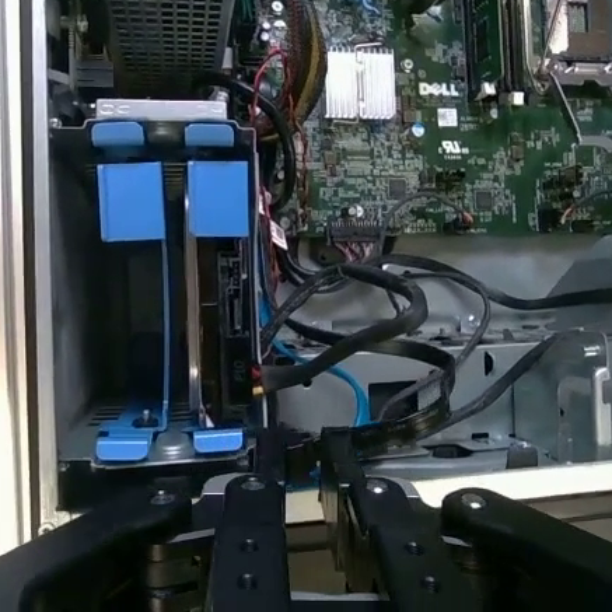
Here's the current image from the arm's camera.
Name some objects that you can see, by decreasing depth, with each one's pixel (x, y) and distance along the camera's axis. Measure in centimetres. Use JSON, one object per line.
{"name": "white heat sink", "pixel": [360, 81], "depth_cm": 33.6}
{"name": "black cable", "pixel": [294, 272], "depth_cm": 33.3}
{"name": "black cable", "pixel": [423, 384], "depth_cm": 25.7}
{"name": "black cable", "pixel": [242, 90], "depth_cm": 25.6}

